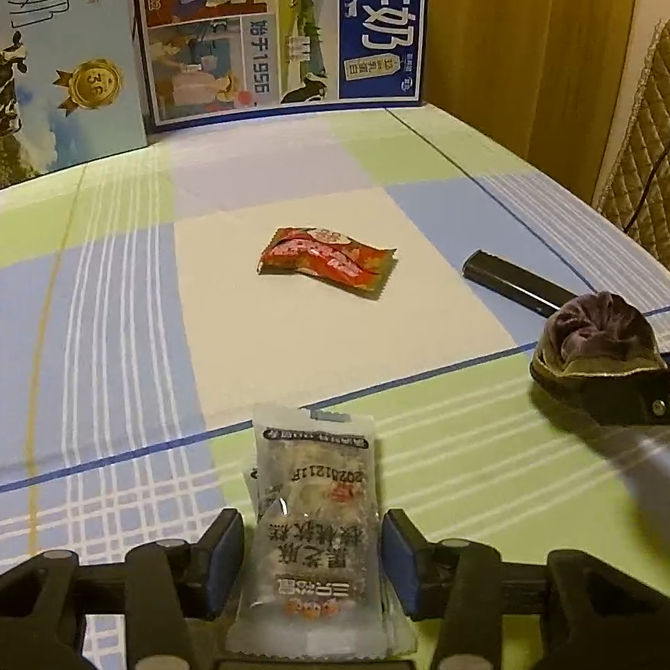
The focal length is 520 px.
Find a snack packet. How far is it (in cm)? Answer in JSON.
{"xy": [325, 254], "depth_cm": 25.8}
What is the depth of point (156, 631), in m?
0.069
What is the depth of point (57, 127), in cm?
36.2
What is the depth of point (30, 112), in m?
0.341
